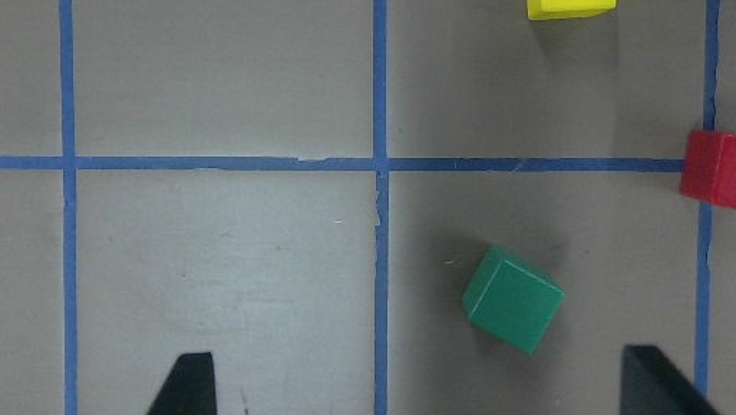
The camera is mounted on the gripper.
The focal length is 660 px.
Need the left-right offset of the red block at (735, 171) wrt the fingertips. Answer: Right: 23.6 cm
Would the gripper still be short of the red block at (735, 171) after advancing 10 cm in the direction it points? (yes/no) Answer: Yes
